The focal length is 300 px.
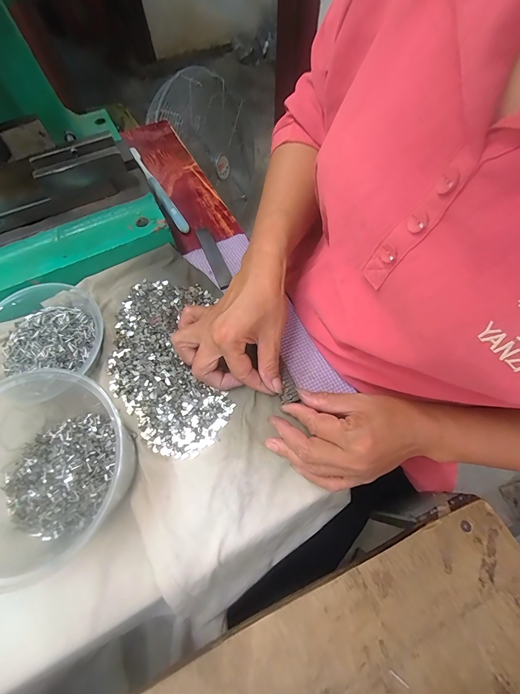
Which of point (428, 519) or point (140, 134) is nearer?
point (428, 519)

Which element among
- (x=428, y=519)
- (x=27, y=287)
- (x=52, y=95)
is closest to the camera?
(x=428, y=519)

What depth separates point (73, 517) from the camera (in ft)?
0.812

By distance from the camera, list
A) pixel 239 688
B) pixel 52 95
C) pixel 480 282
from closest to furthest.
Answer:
pixel 480 282
pixel 239 688
pixel 52 95

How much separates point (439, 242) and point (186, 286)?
0.264 metres

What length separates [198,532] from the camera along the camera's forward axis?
10.06 inches

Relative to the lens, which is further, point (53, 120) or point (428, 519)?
point (53, 120)

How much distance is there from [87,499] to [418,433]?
27.8 centimetres

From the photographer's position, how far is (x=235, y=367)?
0.272 m

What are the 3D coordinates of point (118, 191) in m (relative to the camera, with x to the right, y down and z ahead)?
(-0.161, -0.177, 0.345)

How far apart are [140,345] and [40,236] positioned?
16.3cm

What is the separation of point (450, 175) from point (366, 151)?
0.206ft

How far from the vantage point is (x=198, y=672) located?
0.652 ft

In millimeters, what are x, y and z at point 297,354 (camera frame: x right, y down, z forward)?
(41, 8, 328)

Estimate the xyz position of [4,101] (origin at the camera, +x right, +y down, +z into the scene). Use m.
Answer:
(-0.309, -0.297, 0.367)

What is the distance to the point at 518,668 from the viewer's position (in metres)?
0.200

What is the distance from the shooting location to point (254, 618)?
21.8 cm

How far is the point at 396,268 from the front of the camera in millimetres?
195

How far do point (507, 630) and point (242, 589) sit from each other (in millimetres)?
205

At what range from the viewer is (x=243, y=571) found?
27.8cm

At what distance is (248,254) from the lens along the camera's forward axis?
0.286 metres

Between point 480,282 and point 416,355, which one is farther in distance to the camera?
point 416,355

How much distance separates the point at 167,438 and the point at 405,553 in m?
0.215
